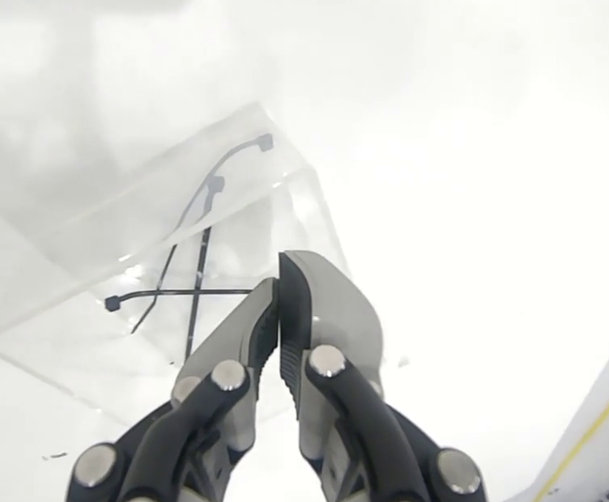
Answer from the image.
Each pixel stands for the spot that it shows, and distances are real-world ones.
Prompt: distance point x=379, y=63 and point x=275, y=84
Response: Looks like 3.4 cm.

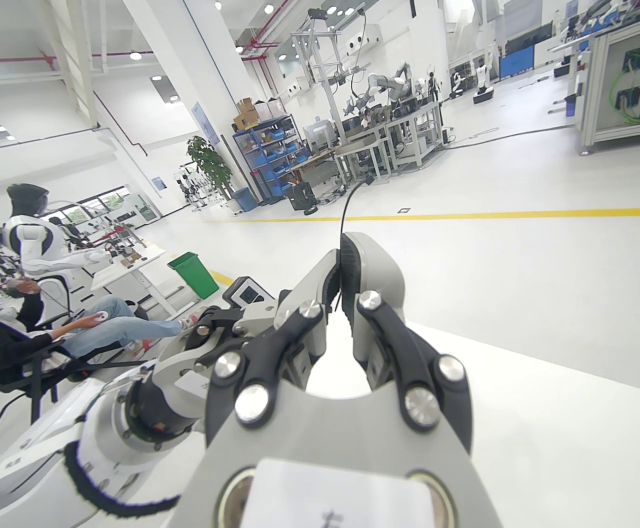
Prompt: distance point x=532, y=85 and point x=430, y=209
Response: Looks like 501.1 cm.

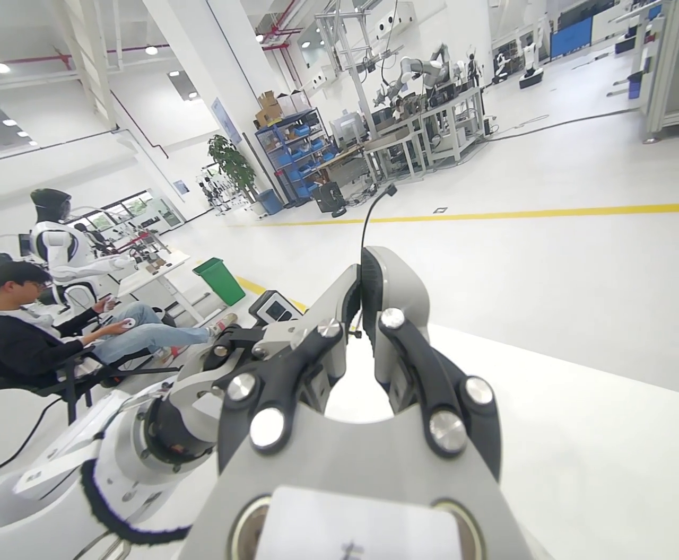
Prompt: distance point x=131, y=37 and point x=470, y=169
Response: Looks like 707.0 cm.

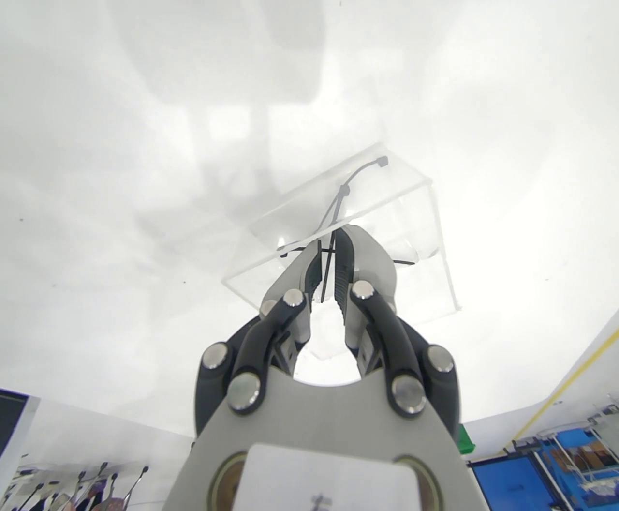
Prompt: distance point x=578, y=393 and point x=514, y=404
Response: Looks like 372.0 cm.

